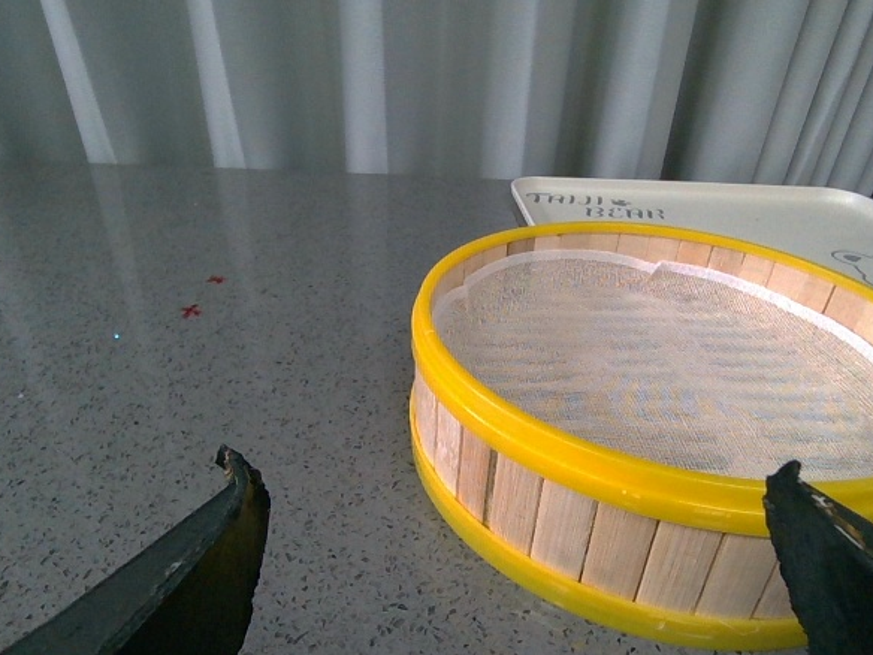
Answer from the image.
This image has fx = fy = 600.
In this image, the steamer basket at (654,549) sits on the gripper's right.
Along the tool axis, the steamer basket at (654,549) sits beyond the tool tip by 48 millimetres.
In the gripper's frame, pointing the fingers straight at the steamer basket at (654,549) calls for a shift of 49 millimetres right and 66 millimetres down.
